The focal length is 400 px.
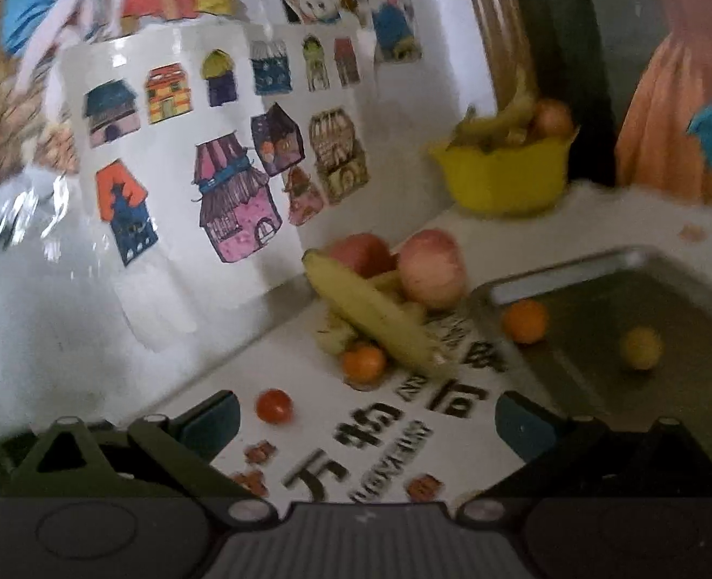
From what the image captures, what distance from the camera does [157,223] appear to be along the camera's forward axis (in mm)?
301

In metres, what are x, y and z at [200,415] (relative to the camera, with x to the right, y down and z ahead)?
(-0.043, 0.034, 0.101)

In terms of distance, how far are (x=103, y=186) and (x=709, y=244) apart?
0.597 metres

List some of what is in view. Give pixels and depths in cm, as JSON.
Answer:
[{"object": "cherry tomato", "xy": [273, 405], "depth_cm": 25.9}, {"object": "tangerine", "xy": [526, 321], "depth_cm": 26.6}, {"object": "yellow fruit", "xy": [640, 348], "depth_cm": 20.6}]

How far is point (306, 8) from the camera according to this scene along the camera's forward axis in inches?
14.60

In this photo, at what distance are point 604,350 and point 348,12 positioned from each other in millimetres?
467

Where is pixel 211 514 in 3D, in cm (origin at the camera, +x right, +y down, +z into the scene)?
(-2.3, 3.5, 5.3)

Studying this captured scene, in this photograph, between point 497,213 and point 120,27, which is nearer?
point 120,27

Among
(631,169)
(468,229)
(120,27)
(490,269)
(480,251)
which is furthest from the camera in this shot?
(631,169)

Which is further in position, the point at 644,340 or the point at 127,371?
the point at 127,371

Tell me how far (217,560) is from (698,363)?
0.297m

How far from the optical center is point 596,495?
0.053 meters

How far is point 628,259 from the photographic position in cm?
32.5

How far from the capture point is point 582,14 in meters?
0.552

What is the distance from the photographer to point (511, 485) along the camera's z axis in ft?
0.198

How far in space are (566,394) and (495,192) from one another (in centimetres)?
32.1

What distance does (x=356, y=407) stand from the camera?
0.265 metres

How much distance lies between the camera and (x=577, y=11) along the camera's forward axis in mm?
555
